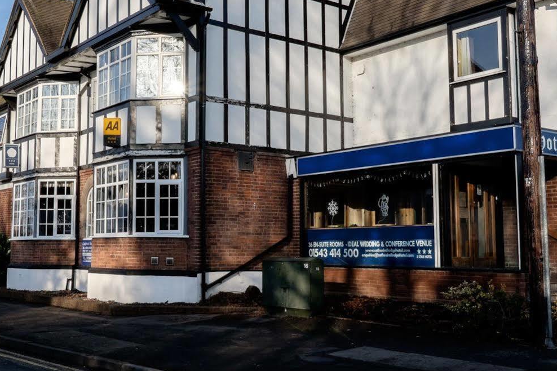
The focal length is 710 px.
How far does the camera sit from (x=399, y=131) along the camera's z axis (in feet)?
65.6

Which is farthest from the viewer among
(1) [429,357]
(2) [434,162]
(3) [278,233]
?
(3) [278,233]

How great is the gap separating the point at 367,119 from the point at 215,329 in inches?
381

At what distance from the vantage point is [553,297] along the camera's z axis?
1232 cm

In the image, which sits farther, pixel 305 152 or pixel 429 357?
pixel 305 152

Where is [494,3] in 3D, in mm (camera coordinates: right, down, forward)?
(5098, -4328, 17339)

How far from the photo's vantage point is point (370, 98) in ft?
69.4

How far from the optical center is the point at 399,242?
16.9m

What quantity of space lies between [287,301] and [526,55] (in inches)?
275

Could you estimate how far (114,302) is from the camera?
17719 millimetres

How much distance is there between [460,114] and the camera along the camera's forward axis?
59.2ft

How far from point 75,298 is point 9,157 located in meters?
8.56

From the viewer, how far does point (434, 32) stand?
753 inches

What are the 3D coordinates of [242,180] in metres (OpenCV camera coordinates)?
(-0.95, -0.14, 18.55)

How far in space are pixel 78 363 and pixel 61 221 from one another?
42.8 feet

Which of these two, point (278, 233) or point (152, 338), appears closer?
point (152, 338)

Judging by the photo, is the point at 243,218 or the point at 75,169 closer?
the point at 243,218

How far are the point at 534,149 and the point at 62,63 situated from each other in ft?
49.9

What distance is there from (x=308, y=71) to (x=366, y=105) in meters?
2.08

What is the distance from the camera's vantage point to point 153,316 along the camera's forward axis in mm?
16345

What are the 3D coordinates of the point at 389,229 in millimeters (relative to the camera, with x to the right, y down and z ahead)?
(2623, 1053, 17136)

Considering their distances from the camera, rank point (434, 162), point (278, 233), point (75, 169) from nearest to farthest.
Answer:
point (434, 162) < point (278, 233) < point (75, 169)

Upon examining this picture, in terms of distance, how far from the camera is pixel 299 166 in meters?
19.3
